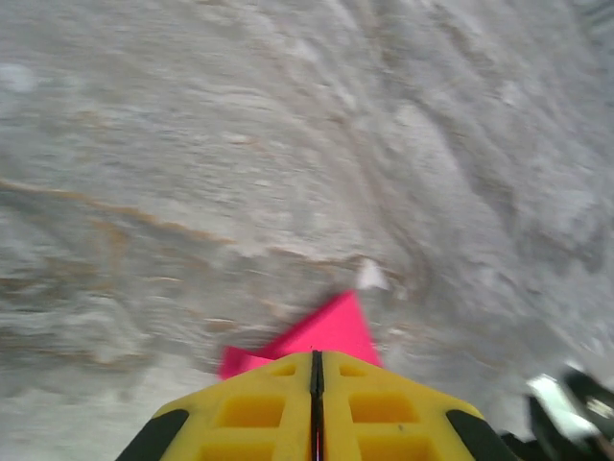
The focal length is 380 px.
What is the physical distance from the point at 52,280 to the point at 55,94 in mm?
66

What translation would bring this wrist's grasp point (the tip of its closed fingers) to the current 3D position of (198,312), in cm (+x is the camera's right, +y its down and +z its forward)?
(-4.7, -0.2, 5.9)

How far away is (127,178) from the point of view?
0.470 ft

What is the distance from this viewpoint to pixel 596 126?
1.804 feet

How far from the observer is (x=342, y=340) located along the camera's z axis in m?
0.182

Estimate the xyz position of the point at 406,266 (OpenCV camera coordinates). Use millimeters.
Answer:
(59, 22, 236)

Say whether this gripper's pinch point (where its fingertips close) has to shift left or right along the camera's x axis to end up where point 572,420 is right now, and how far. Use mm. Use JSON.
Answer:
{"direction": "right", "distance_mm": 115}

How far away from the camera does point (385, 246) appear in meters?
0.227

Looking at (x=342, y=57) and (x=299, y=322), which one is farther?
(x=342, y=57)

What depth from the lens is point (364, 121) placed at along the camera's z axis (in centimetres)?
23.3

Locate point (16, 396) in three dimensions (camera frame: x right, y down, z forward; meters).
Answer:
(-0.090, 0.051, 0.114)

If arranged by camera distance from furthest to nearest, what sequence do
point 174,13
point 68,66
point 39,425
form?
point 174,13
point 68,66
point 39,425

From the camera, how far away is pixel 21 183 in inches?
4.84

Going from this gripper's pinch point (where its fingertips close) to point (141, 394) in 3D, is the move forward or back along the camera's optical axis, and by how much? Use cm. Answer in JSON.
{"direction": "forward", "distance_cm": 4.2}

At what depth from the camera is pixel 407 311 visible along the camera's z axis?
0.230 metres

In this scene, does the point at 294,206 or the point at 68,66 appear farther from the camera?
the point at 294,206

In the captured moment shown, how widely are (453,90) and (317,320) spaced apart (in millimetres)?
234

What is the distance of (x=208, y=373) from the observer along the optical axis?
0.494 ft

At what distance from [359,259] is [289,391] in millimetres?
146

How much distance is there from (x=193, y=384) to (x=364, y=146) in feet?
0.523

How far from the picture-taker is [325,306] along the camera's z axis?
0.189 meters

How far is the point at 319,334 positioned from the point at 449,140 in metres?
0.196

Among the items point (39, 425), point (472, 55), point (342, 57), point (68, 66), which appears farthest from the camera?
point (472, 55)

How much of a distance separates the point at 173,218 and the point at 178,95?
0.054 m

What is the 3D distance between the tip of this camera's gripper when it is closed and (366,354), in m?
0.108

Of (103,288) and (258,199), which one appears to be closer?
(103,288)

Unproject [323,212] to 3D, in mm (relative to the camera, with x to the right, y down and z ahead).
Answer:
(6, -10, 201)
